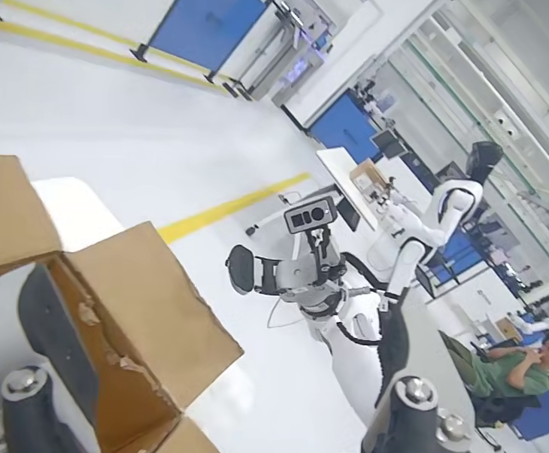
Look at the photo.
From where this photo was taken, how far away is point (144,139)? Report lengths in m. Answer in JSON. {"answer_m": 2.466}
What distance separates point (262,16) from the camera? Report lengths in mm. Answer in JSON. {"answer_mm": 4451}
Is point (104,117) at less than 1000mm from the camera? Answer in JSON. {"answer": false}
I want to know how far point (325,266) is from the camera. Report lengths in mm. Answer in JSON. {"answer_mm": 418}
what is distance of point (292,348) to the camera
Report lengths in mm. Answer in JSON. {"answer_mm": 2086}
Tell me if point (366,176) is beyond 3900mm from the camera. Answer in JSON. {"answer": false}
